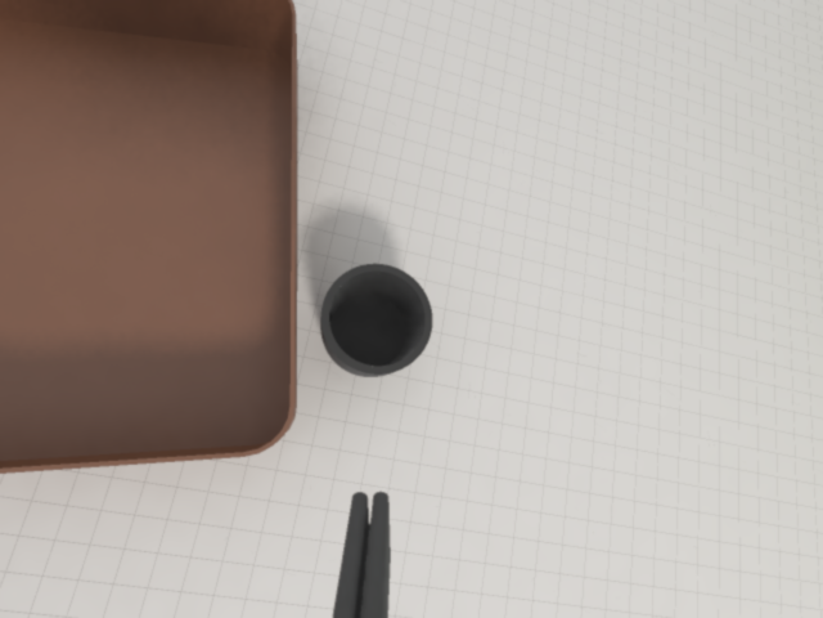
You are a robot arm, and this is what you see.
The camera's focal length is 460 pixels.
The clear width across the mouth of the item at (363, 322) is 4.6 cm.
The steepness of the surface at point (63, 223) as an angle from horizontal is 0°.
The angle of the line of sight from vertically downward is 18°.
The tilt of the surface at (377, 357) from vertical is 90°.
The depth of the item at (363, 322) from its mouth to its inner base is 3.7 cm.
